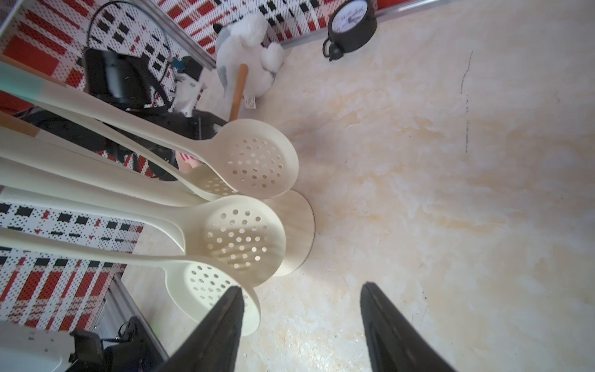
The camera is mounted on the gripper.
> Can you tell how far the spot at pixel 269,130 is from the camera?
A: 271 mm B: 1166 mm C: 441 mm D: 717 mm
A: 271 mm
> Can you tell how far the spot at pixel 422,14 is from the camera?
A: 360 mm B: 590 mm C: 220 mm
A: 360 mm
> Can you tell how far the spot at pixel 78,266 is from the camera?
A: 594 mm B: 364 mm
A: 594 mm
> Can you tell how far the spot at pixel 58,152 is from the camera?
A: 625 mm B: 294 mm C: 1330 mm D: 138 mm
D: 138 mm
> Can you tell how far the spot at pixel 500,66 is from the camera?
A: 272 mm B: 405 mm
A: 272 mm
